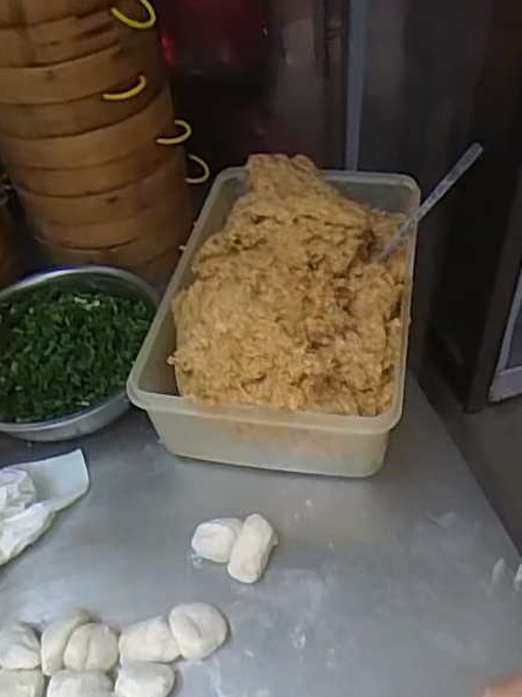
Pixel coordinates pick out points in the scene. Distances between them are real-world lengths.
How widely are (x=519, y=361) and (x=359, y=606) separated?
1063 mm

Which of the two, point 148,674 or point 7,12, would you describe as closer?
point 148,674

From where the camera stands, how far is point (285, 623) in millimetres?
466

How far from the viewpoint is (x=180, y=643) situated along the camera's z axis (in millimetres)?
452

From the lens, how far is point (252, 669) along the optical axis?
44.6 cm

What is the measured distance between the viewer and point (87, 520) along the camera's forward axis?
21.54 inches

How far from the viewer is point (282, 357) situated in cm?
48.3

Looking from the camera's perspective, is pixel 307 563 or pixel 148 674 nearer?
pixel 148 674

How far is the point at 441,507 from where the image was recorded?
0.516m

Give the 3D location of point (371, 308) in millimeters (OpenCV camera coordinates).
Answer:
(90, -33, 534)

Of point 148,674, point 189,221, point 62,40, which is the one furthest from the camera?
point 189,221

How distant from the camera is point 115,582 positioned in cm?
50.9

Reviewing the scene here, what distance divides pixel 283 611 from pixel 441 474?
175mm

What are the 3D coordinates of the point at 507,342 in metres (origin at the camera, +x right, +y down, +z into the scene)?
(0.524, -0.014, 1.371)

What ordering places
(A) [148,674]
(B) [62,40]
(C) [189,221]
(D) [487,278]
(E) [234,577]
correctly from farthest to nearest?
(D) [487,278] → (C) [189,221] → (B) [62,40] → (E) [234,577] → (A) [148,674]

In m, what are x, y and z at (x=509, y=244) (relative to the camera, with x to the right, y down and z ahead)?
(0.490, -0.204, 1.279)

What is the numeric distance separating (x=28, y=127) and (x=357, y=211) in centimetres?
29.3

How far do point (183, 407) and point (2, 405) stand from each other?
0.173 meters

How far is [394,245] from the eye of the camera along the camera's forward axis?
0.611m

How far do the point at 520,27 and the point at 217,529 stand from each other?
0.976 metres

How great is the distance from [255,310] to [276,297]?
0.067 ft

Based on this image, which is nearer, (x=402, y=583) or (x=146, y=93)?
(x=402, y=583)

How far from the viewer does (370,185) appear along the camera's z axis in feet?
2.230
